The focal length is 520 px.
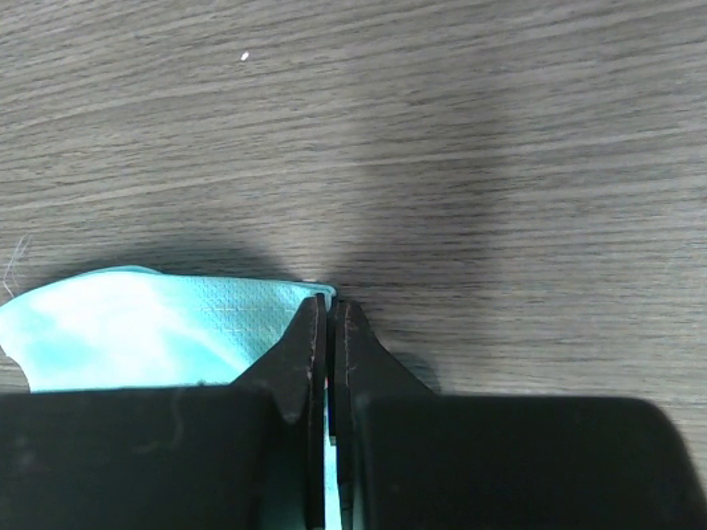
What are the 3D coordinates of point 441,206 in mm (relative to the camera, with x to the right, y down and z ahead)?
(22, -15, 132)

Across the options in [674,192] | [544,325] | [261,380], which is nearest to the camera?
[261,380]

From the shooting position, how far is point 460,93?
0.121 meters

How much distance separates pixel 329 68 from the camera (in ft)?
0.422

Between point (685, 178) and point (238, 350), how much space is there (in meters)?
0.125

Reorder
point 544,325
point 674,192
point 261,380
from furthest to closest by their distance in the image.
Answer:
point 544,325 → point 674,192 → point 261,380

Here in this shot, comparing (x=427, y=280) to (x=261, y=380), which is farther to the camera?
(x=427, y=280)

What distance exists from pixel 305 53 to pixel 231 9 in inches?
0.91

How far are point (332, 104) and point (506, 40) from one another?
1.73 inches

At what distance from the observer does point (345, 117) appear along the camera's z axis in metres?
0.132

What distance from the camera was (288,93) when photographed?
5.29 inches

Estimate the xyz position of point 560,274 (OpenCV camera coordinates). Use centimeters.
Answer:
(5.1, 0.2, 12.9)

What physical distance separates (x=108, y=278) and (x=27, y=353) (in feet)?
0.177

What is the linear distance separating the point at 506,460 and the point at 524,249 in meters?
0.104

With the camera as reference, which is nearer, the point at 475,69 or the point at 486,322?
the point at 475,69

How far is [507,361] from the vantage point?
0.141 m

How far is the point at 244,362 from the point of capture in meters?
0.159

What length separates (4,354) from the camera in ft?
0.696

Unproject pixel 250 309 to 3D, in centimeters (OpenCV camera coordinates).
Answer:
(-3.1, 1.3, 15.6)

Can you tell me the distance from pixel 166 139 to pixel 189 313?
5.3 cm

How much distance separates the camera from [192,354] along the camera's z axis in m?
0.166

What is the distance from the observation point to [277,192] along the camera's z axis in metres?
0.146

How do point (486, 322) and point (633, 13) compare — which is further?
point (486, 322)
